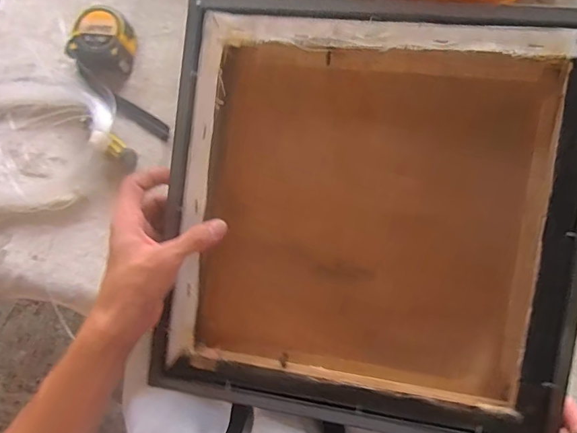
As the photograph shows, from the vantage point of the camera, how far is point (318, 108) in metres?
0.346

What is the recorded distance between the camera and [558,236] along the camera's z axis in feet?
0.942

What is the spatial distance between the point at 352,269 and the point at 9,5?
0.584 m

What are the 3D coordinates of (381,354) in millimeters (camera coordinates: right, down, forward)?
(80, 118, 333)

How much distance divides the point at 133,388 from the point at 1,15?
1.670ft

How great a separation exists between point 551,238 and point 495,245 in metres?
0.041

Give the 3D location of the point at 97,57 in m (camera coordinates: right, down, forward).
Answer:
(-0.219, -0.181, 0.507)

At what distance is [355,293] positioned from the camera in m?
0.341

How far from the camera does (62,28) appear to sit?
521mm

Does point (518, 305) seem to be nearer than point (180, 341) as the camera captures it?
Yes

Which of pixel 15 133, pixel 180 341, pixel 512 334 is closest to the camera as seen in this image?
pixel 512 334

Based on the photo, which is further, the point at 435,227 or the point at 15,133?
the point at 15,133

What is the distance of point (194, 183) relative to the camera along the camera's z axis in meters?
0.353

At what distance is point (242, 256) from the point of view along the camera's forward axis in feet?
1.132

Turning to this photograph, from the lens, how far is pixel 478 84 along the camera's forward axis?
1.062 feet

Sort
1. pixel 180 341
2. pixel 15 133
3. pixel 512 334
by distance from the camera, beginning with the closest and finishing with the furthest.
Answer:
pixel 512 334 < pixel 180 341 < pixel 15 133

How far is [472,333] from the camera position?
31.5 cm

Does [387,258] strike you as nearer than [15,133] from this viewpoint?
Yes

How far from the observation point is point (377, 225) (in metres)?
0.341

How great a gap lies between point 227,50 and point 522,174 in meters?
0.262

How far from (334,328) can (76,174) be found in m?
0.343

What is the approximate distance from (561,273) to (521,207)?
5.8 centimetres

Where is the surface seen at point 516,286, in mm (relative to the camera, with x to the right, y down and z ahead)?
(183, 57, 311)
